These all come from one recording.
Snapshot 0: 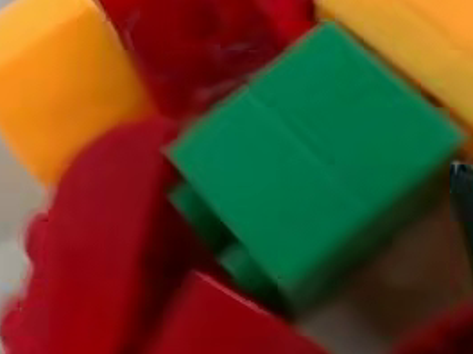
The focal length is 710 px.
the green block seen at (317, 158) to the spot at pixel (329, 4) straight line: 3.1 centimeters
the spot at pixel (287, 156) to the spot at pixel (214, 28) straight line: 3.5 centimeters
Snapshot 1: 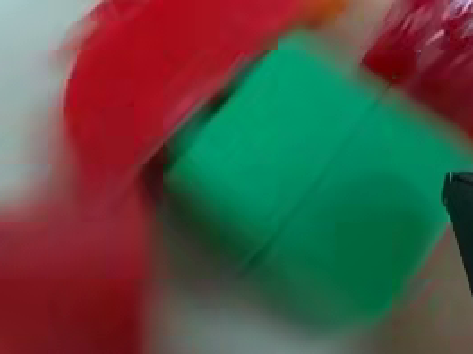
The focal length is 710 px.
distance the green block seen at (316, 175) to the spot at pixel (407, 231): 1.6 centimeters
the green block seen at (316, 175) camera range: 11.1 centimeters
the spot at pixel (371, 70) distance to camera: 13.0 centimeters
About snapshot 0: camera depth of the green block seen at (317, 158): 11.0 centimeters
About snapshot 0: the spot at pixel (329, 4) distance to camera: 12.4 centimeters
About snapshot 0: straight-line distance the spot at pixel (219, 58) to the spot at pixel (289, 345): 5.4 centimeters
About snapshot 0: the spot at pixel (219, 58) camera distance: 13.0 centimeters
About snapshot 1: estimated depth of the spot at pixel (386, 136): 11.7 centimeters
